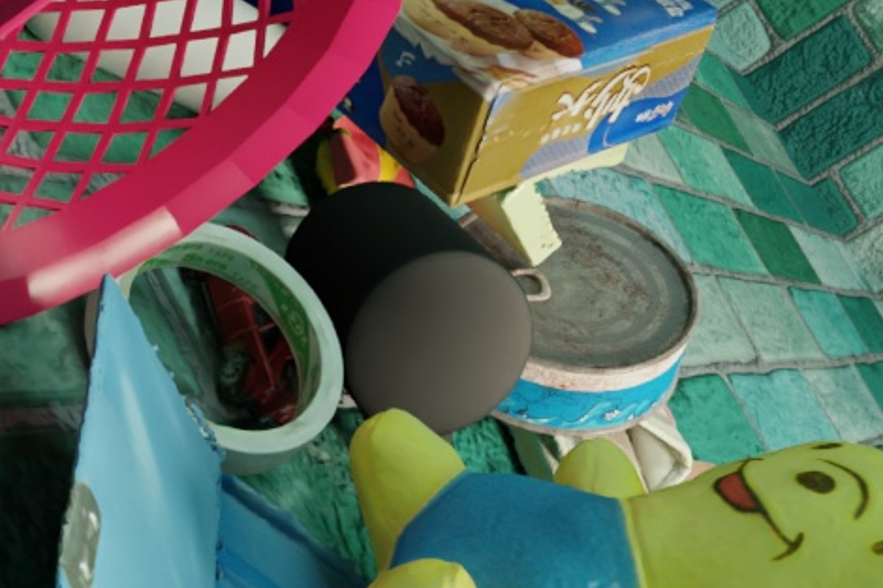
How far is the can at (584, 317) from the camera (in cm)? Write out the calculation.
Endpoints: (626, 216), (570, 438)
Physical size: about 11.3 cm
Size in pixels = sqrt((626 - 570)^2 + (438 - 216)^2) = 229 px
Focal length: about 1720 px
Depth = focal length * physical size / size in pixels = 1720 * 11.3 / 229 = 84.9 cm
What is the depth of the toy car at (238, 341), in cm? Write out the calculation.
Endpoints: (226, 280), (258, 429)
Physical size: about 5.8 cm
Size in pixels = sqrt((258 - 226)^2 + (429 - 280)^2) = 152 px
Depth = focal length * physical size / size in pixels = 1720 * 5.8 / 152 = 65.6 cm
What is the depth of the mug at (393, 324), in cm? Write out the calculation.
Endpoints: (361, 183), (473, 424)
Physical size: about 10.8 cm
Size in pixels = sqrt((473 - 361)^2 + (424 - 183)^2) = 266 px
Depth = focal length * physical size / size in pixels = 1720 * 10.8 / 266 = 69.8 cm
